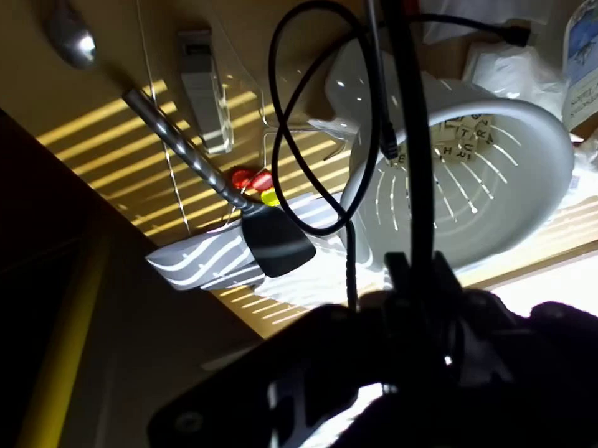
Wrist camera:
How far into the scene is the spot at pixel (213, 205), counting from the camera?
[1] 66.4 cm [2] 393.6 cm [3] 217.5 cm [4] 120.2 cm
1
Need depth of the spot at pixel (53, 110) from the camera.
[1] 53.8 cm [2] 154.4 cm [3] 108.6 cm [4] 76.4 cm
1
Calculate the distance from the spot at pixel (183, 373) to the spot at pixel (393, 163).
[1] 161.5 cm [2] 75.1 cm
2
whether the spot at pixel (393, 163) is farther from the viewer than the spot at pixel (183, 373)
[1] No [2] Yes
1
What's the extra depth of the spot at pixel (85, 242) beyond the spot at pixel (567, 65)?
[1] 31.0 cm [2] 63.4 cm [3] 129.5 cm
2
